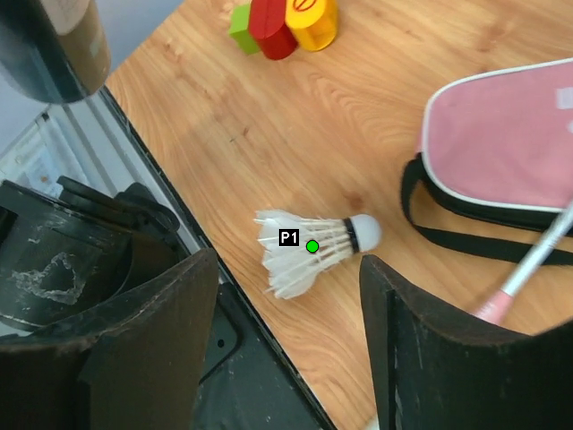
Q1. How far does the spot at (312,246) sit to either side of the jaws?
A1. About 12 mm to the right.

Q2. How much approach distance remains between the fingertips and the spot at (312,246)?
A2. 66 mm from the fingertips.

